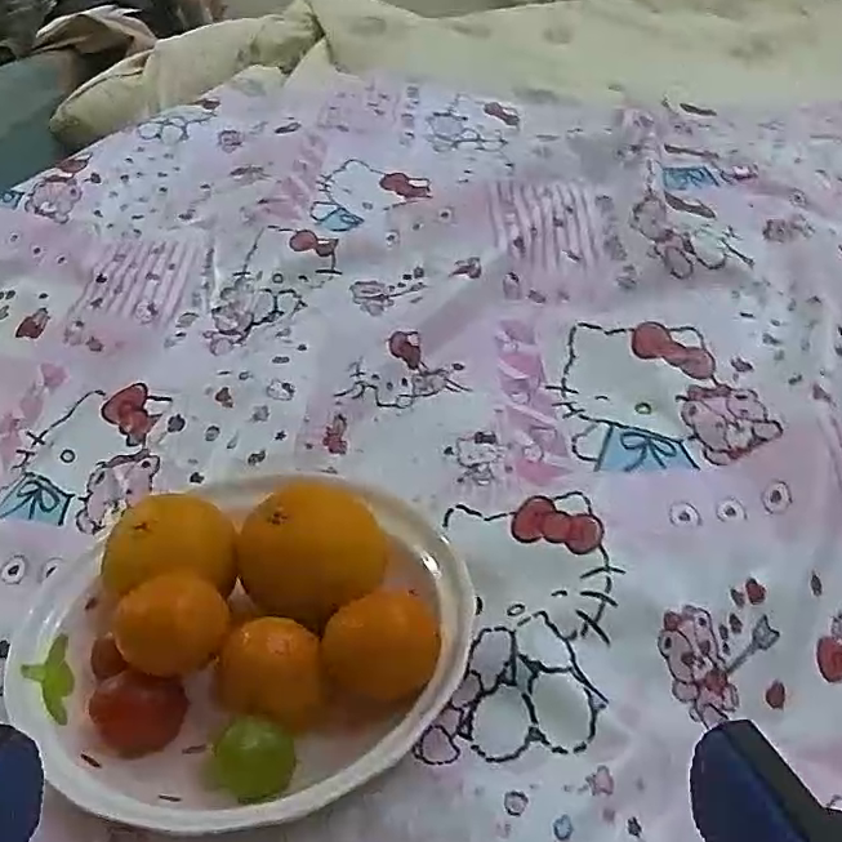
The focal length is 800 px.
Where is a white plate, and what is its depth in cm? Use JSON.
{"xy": [156, 789], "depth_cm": 27.8}
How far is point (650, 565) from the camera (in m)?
0.313
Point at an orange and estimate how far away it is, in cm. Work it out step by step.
Location: (315, 551)
Edges: (251, 595), (366, 508)
Size in the image = √((366 - 251)² + (595 - 508)²) = 144 px
True size ≈ 6.0 cm
Depth = focal length × true size / size in the image = 800 × 6.0 / 144 = 33.3 cm
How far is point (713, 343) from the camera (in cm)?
42.0
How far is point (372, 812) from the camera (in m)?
0.261
